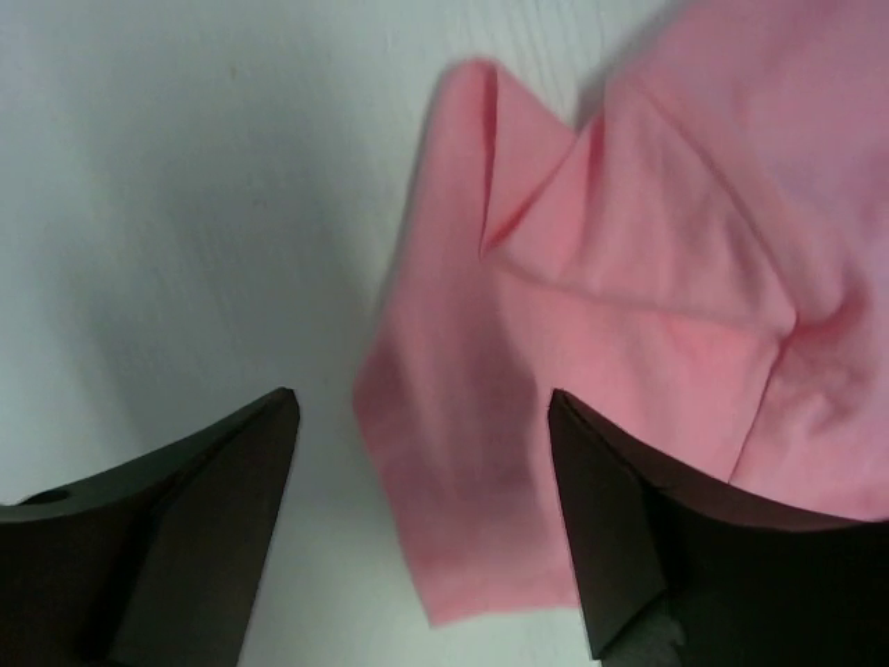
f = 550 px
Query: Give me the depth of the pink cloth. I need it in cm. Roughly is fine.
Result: Along the camera's viewing axis, the pink cloth is 15 cm out.
